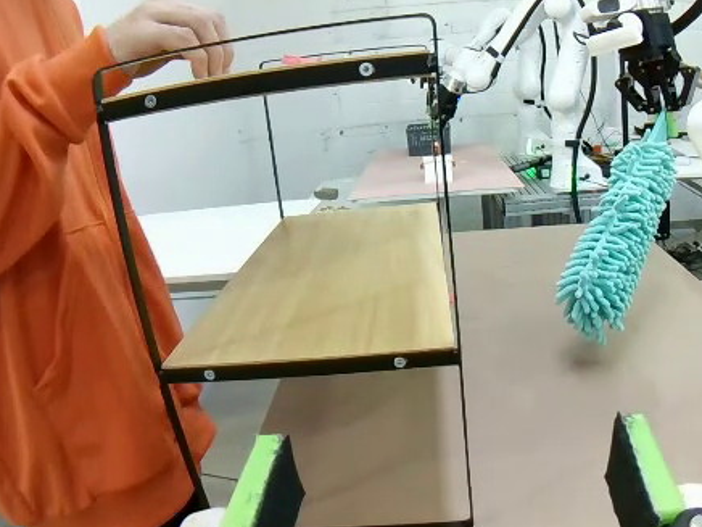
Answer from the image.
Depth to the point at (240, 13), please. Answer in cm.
347.9 cm
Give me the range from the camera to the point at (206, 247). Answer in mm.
1291 mm
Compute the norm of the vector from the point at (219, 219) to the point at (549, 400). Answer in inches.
45.9 in
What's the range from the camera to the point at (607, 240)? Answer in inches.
24.1 in
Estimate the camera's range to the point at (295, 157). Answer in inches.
147.4 in
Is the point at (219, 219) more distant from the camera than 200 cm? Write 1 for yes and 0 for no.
0
